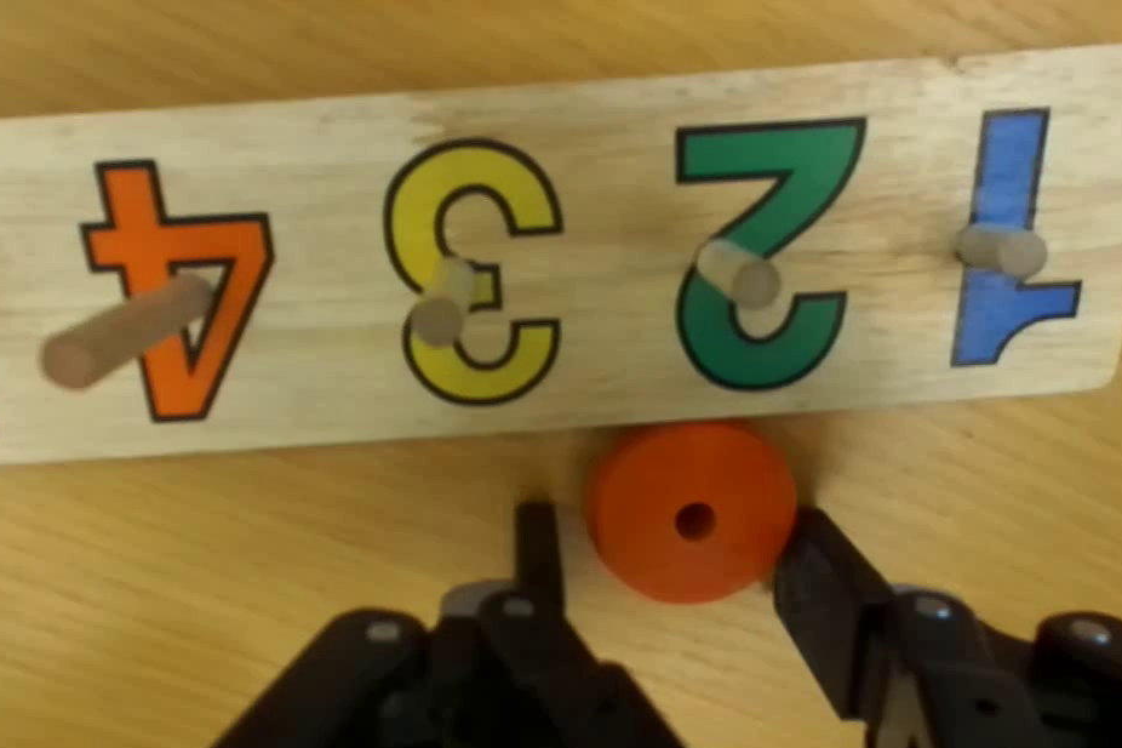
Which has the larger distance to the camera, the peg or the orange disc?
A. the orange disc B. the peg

A. the orange disc

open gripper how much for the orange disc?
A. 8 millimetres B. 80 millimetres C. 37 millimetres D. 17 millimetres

C. 37 millimetres

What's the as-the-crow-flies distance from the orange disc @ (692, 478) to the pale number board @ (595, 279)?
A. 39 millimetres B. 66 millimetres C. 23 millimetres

A. 39 millimetres

